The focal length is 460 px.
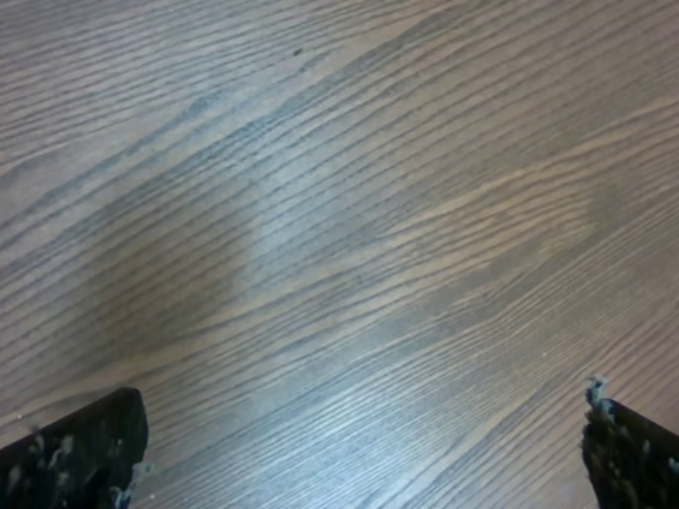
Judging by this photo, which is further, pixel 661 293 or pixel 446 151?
pixel 661 293

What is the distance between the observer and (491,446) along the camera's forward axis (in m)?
0.34

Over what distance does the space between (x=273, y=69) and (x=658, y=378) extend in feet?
1.30

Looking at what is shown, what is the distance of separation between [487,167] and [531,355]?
148 millimetres

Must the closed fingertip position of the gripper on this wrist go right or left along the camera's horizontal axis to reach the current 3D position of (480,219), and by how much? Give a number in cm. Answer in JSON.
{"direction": "right", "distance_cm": 9.5}

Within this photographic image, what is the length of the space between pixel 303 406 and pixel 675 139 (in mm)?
364

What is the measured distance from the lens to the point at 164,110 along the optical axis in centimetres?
27.0

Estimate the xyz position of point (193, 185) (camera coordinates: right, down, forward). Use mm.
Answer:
(-86, -40, 277)

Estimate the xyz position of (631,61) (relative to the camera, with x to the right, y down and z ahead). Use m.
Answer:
(0.229, -0.152, 0.342)

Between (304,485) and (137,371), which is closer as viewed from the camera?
(137,371)

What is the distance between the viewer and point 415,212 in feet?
1.02

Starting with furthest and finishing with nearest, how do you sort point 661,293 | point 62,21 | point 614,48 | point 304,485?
1. point 661,293
2. point 614,48
3. point 304,485
4. point 62,21

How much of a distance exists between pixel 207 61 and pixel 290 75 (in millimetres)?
49

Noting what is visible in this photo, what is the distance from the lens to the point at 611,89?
340 mm

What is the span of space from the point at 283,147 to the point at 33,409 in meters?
0.21

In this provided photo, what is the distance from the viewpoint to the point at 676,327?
37.6 cm

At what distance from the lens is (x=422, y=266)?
315 millimetres

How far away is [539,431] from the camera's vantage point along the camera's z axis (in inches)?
13.83

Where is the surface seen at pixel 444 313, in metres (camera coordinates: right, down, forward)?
(0.075, 0.042, 0.322)

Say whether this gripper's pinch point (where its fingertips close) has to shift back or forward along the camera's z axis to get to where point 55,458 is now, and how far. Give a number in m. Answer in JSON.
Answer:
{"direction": "back", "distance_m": 0.023}

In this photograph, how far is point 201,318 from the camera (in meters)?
0.28

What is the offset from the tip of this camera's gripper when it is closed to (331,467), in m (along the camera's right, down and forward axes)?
(-0.011, 0.111, 0.217)

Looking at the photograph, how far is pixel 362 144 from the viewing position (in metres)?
0.30

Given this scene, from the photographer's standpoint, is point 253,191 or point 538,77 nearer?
point 253,191

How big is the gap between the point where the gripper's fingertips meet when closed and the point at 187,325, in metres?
0.21

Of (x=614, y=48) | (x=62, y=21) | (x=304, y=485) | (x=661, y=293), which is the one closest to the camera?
(x=62, y=21)

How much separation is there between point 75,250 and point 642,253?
408mm
